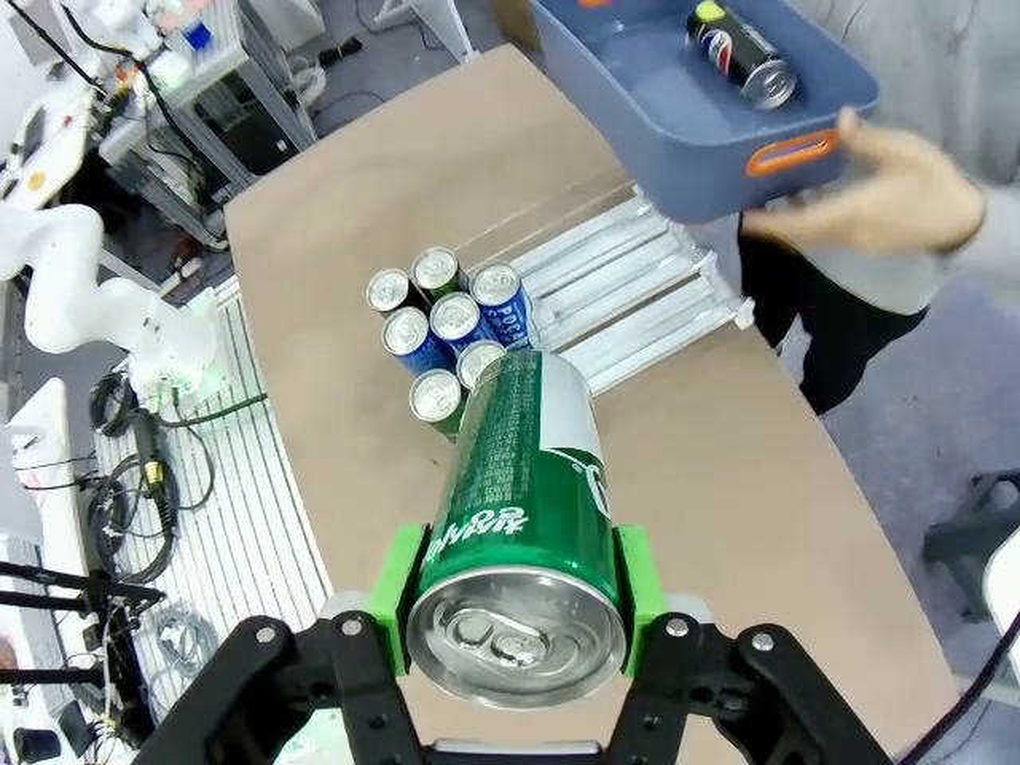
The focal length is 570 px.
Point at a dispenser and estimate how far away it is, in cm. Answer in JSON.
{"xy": [636, 286], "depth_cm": 67.6}
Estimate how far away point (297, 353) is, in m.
0.774
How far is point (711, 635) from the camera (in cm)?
10.2
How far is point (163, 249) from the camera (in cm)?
215.7
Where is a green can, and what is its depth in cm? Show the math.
Location: (520, 494)
Edge pixels: (428, 545), (611, 516)
Size in pixels = sqrt((611 - 428)**2 + (545 - 516)**2) = 185 px
Physical size ~ 4.4 cm
Depth = focal length * physical size / size in pixels = 570 * 4.4 / 185 = 13.6 cm
